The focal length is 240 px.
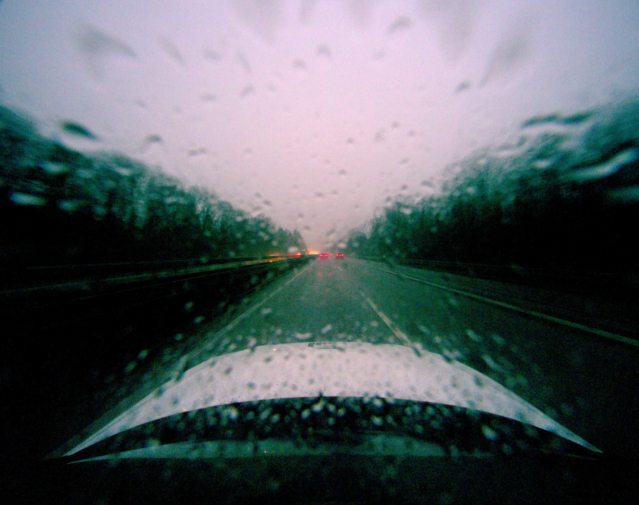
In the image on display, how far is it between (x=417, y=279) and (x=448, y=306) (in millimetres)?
7352

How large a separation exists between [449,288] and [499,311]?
4042mm

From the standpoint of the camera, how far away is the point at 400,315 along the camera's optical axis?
5691 mm

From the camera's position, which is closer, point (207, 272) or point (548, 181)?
point (207, 272)

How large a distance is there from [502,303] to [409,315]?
3.43m

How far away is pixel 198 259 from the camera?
7736 millimetres

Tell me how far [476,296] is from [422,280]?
481 cm

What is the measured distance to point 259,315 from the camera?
5.88 metres

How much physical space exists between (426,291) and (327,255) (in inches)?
1853

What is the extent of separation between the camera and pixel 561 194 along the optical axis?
892 inches

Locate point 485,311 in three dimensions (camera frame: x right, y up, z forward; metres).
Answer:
(4.04, -1.49, 6.00)

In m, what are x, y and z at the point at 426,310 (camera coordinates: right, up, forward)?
(2.67, -1.51, 6.21)

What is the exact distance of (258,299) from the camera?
26.1 ft

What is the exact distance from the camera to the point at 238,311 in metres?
6.47

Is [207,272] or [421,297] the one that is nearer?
[421,297]

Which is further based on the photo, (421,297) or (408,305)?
(421,297)

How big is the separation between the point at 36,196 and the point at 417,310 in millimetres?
39906

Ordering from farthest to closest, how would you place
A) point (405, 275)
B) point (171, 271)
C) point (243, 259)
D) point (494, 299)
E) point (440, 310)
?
point (405, 275), point (243, 259), point (494, 299), point (171, 271), point (440, 310)

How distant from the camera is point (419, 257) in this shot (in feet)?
129

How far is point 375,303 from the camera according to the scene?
7186 mm

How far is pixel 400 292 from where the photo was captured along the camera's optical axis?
355 inches

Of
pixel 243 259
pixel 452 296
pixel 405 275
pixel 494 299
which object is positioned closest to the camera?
pixel 494 299

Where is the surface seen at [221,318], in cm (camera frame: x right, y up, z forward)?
(-243, -158, 570)
